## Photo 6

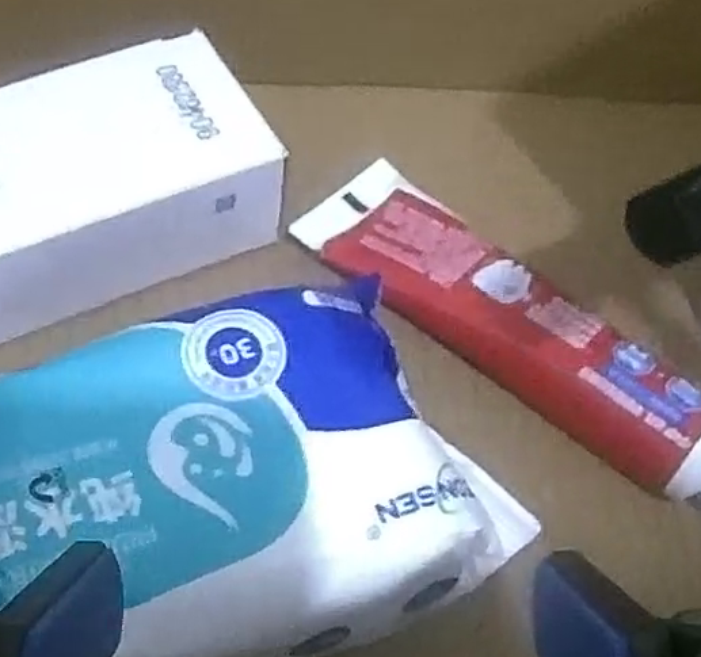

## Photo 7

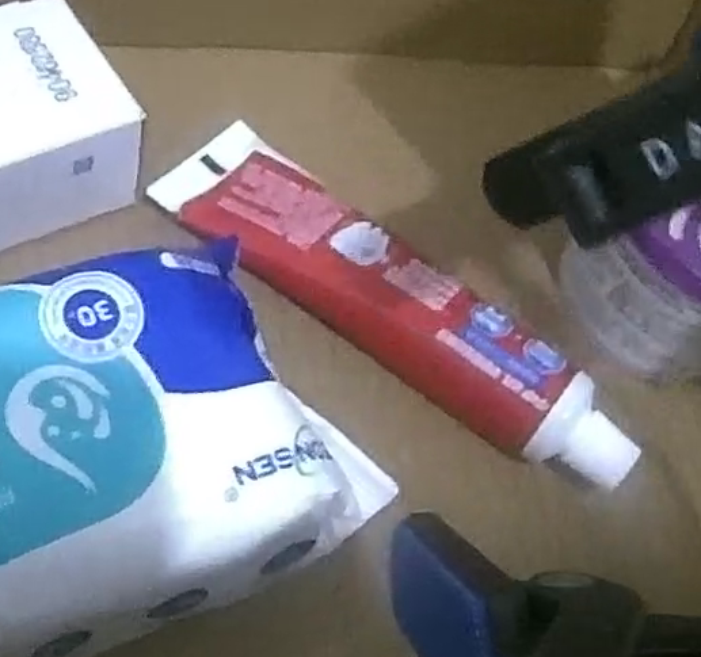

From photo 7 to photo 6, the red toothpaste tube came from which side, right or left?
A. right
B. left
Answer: B
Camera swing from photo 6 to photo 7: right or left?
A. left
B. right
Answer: B
